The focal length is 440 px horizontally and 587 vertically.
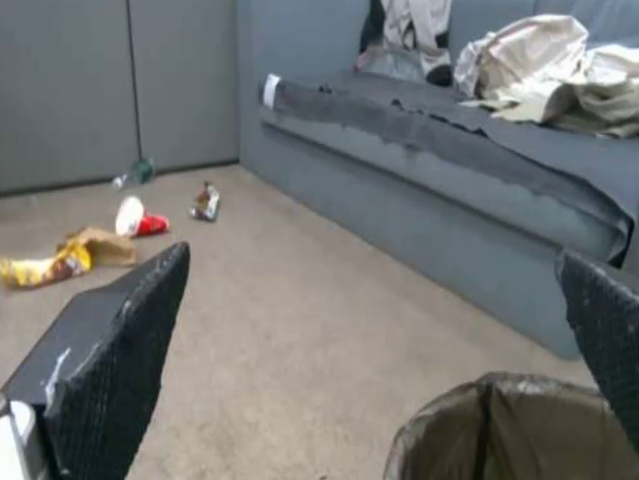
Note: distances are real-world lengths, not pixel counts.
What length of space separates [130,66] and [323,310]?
38.96 inches

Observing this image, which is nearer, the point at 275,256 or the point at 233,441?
the point at 233,441

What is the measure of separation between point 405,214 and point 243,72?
0.81 metres

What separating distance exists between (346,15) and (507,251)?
1077 mm

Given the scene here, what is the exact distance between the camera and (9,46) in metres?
1.27

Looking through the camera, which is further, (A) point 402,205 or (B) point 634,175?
(A) point 402,205

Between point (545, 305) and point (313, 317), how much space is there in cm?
45.0

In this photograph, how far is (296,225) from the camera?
129.7cm

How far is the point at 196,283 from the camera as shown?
0.99 metres

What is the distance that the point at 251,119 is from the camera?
1.61 metres

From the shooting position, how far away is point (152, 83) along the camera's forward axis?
1522 mm

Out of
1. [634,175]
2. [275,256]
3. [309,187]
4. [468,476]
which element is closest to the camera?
[468,476]

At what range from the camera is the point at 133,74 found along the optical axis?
1.48 metres

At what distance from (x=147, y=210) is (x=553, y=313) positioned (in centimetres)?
109.8

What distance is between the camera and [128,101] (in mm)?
1494

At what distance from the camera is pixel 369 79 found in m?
1.51

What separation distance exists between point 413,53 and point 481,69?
0.38m

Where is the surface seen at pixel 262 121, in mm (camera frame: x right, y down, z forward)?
(-196, -304, 1547)

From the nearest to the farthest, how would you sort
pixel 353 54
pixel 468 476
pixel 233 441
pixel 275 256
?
pixel 468 476, pixel 233 441, pixel 275 256, pixel 353 54

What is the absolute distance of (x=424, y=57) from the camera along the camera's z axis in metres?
1.59

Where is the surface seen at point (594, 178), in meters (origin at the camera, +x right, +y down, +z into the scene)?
(0.456, -0.076, 0.732)

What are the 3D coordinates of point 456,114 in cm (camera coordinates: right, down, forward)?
(31.9, -21.7, 103.6)

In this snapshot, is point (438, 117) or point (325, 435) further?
point (438, 117)
